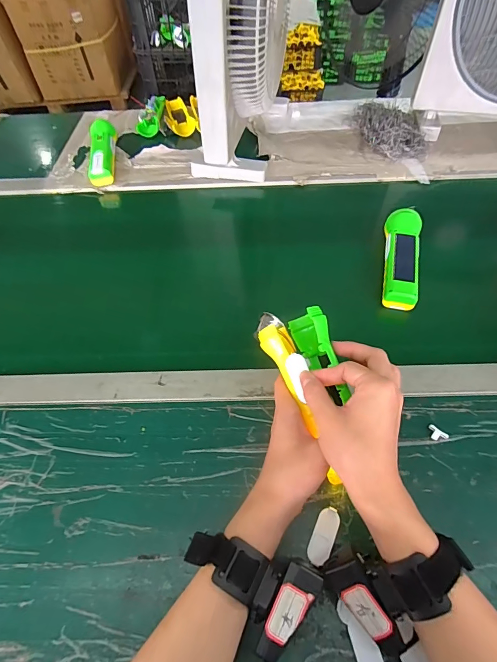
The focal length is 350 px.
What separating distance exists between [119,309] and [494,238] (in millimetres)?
929

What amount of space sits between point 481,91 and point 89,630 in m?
1.001

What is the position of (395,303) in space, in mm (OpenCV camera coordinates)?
(201, -38, 485)

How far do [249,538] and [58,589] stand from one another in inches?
7.41

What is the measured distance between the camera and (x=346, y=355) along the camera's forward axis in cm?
34.7

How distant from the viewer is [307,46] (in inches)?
86.46

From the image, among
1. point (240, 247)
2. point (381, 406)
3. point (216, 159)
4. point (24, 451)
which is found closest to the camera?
point (381, 406)

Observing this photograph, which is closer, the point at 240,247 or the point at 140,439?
the point at 140,439

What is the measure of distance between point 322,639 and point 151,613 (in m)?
0.148

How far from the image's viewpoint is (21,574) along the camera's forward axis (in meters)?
0.328

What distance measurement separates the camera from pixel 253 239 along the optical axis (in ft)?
2.753

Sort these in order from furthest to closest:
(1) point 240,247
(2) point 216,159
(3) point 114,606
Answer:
(1) point 240,247
(2) point 216,159
(3) point 114,606

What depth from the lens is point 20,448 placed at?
391 mm

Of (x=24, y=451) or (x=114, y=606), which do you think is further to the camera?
(x=24, y=451)

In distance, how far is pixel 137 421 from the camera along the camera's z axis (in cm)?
40.5

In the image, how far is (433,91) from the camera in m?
0.700

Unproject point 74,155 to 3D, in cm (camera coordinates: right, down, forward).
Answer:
(-36.7, -37.1, 74.8)

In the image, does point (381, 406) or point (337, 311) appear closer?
point (381, 406)

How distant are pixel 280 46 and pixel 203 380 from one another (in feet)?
2.117

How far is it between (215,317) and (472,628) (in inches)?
28.62

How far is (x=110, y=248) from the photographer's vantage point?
0.753 meters

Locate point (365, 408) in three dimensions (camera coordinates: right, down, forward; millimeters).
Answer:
(92, 61, 278)

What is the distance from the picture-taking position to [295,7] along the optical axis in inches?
82.65
